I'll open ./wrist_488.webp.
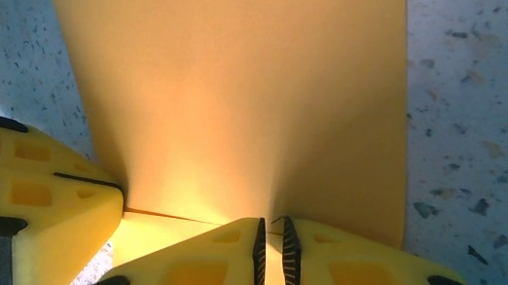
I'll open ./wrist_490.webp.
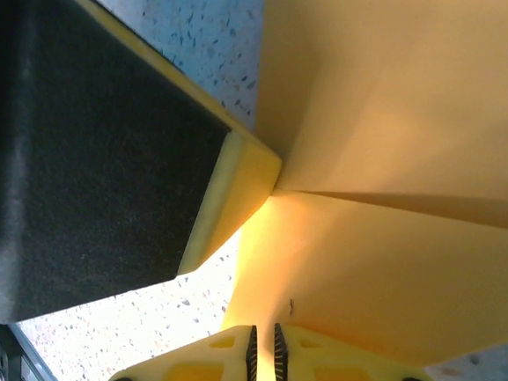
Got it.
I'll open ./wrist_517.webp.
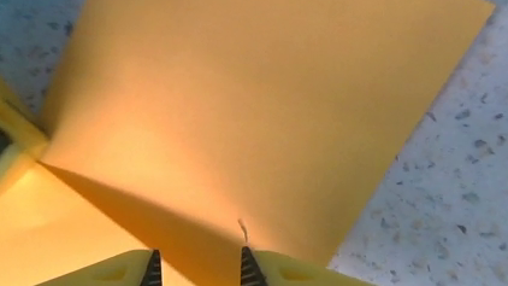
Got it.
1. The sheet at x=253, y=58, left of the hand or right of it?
Going by the photo, right.
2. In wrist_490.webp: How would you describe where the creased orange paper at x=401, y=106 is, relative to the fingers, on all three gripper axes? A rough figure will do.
Roughly 0.03 metres to the right, 0.06 metres up and 0.01 metres forward.
